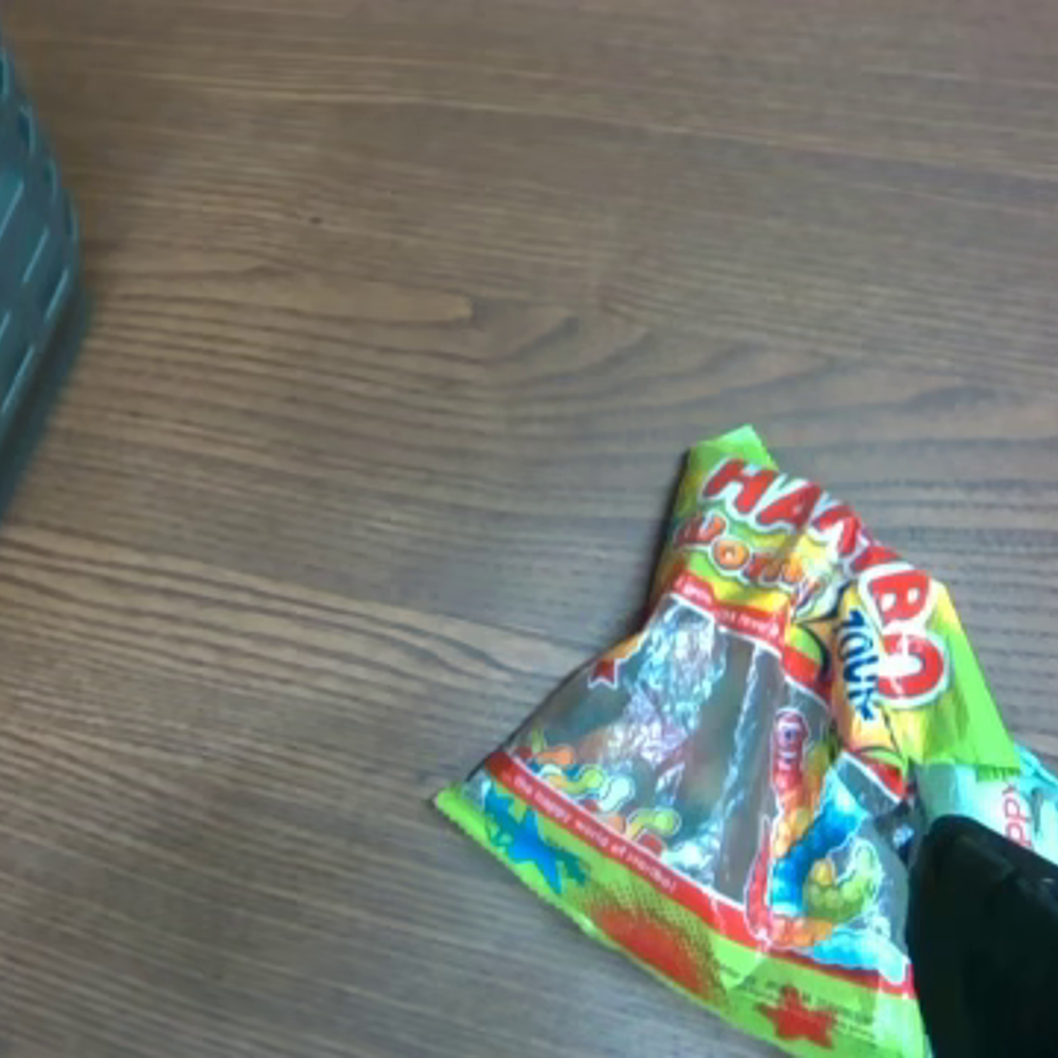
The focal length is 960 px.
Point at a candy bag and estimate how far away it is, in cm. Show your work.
Pixel: (689, 803)
Edge pixels: (646, 968), (930, 582)
Apparent size = sqrt((930 - 646)^2 + (968 - 582)^2) = 479 px
True size: about 13.5 cm
Depth = focal length * true size / apparent size = 960 * 13.5 / 479 = 27.1 cm
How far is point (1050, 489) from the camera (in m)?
0.321
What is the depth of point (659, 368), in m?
0.348
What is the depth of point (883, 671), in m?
0.264
